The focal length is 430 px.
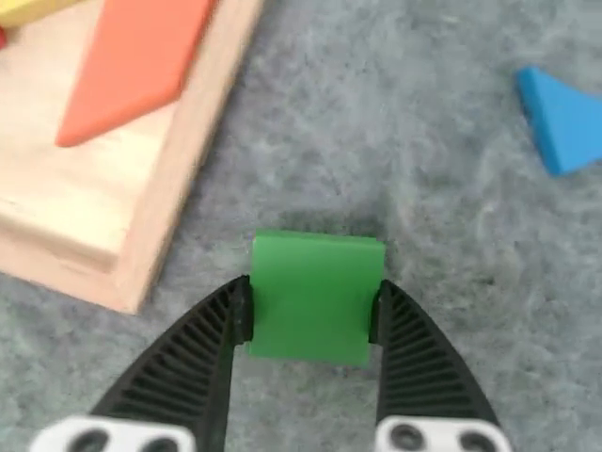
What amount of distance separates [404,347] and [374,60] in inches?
3.49

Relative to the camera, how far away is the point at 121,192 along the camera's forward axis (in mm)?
130

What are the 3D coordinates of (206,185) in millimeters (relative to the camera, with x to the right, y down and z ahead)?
(-29, -11, 135)

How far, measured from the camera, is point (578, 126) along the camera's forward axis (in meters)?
0.135

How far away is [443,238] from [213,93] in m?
0.086

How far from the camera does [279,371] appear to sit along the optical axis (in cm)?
13.9

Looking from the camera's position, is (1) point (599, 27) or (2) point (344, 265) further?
(1) point (599, 27)

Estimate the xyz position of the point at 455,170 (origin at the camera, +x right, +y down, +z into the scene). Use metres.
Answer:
(0.052, -0.017, 0.140)

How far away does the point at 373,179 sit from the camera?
13.9cm

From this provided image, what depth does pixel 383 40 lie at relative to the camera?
0.136 m

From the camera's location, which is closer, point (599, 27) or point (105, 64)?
point (105, 64)

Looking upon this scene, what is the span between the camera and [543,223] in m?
0.144

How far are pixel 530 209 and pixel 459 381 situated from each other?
0.081 metres

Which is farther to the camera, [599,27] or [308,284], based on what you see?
[599,27]

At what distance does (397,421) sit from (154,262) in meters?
0.082

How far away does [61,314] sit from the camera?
13.3cm

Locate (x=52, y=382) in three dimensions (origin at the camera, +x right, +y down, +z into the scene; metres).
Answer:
(-0.077, 0.050, 0.134)

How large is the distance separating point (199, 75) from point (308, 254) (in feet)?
0.195

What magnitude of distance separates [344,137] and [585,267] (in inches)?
3.70

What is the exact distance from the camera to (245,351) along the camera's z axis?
0.138 meters

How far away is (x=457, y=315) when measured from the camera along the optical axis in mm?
143
